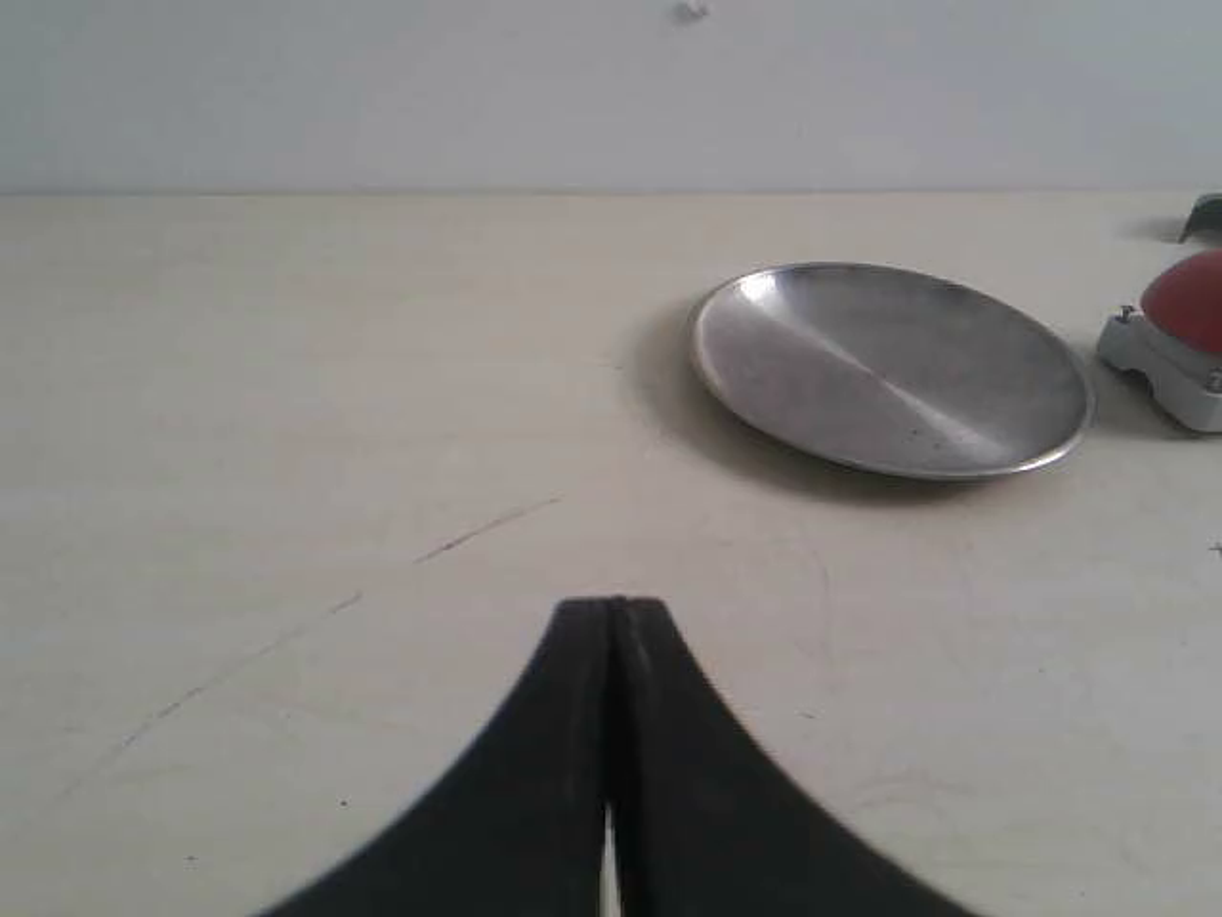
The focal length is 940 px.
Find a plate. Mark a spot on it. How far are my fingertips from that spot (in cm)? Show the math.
Where the fingertips would meet: pixel (621, 666), depth ~ 12.0 cm
Plate: pixel (888, 367), depth ~ 49.5 cm
Ahead = object depth - fingertip depth = 49.5 - 12.0 = 37.5 cm
Right of the fingertips ~ 14.6 cm
Down from the fingertips ~ -5.7 cm
Total distance = sqrt(ahead**2 + right**2 + down**2) = sqrt(37.5**2 + 14.6**2 + (-5.7)**2) = 40.6 cm
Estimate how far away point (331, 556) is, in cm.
36.5
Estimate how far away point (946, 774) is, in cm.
30.0
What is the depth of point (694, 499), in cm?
40.2
